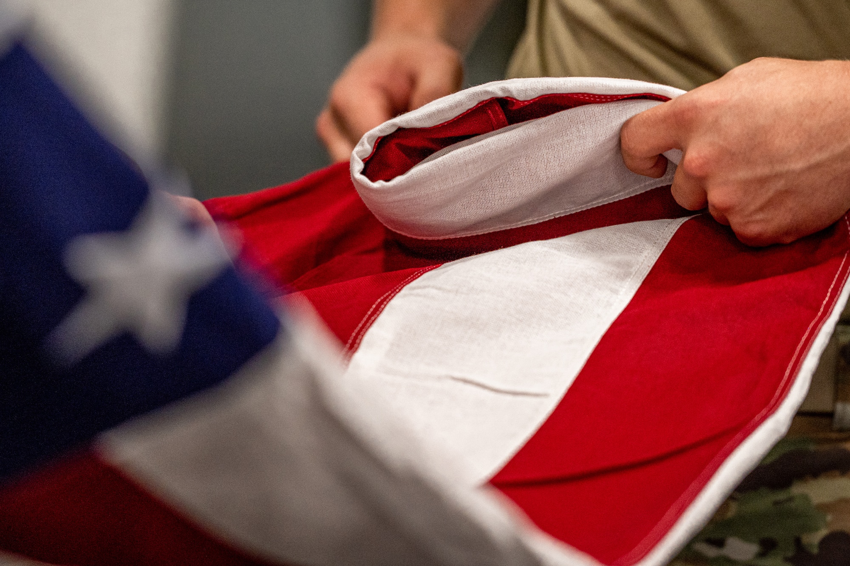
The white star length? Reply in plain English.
The true length of the white star, not its pixel size, is 7.0 centimeters.
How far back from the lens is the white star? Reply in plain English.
The estimated depth of the white star from the camera is 29.7 centimeters.
